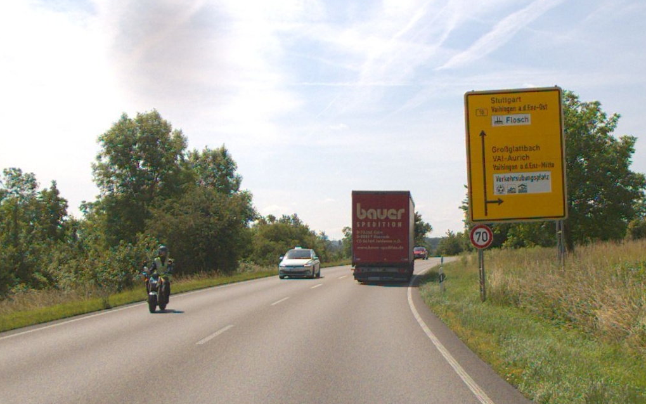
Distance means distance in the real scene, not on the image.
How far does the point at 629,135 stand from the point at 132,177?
106 ft

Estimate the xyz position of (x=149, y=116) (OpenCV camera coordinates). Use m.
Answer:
(-11.87, -5.55, 70.61)

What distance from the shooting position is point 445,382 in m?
11.9

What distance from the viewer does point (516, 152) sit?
26.4 m

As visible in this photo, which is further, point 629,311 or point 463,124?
point 463,124

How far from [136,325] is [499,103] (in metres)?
11.2

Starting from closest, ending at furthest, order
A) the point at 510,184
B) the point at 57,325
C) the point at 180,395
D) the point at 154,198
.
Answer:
the point at 180,395
the point at 57,325
the point at 510,184
the point at 154,198

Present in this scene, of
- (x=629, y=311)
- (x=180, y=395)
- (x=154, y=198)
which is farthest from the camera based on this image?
(x=154, y=198)

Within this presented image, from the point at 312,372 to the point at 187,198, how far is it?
49665mm

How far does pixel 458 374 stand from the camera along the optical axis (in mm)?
12645

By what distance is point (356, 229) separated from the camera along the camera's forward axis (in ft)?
145

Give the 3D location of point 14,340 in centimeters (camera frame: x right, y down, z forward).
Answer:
(-531, 227, 1771)

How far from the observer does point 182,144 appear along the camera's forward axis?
70514 mm

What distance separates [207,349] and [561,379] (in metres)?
6.29

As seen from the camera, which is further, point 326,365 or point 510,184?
point 510,184

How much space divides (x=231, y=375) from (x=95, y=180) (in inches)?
2356

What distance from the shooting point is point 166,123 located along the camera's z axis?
2818 inches

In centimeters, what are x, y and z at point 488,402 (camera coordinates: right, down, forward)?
(169, 194, 1032)

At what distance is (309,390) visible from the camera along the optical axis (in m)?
11.1

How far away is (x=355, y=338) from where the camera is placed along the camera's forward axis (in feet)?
57.8

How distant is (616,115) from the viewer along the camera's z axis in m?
62.8

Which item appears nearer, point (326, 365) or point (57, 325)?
point (326, 365)

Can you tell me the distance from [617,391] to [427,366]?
4170mm
